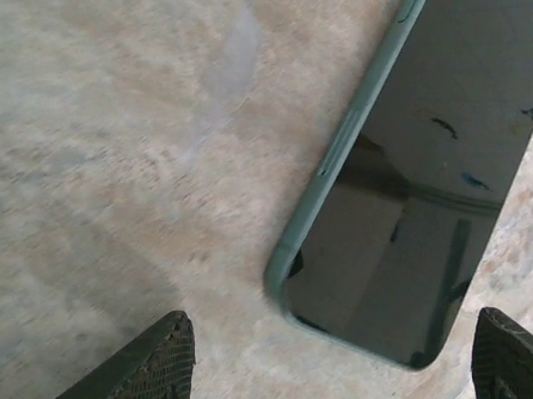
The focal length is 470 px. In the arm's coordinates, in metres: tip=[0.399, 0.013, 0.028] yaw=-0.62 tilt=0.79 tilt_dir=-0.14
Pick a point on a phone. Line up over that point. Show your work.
Phone: at (430, 160)
Going straight down, the gripper lands at: (292, 313)
Error right in the picture: about 0.047 m
Error up in the picture: about 0.031 m
Picture right, in the arm's axes = (cos(yaw), sin(yaw)) = (cos(-0.62), sin(-0.62)) = (0.814, -0.581)
Picture up, in the arm's axes = (-sin(yaw), cos(yaw)) = (0.581, 0.814)
Move = error right * picture right + error up * picture up = 0.047 * (0.814, -0.581) + 0.031 * (0.581, 0.814) = (0.056, -0.002) m
Target = tip + move = (0.399, 0.013) + (0.056, -0.002) = (0.455, 0.011) m
Length of the move = sqrt(0.056^2 + (-0.002)^2) = 0.056 m
Lined up before moving (within 0.02 m)? 0.056 >= 0.02, so no
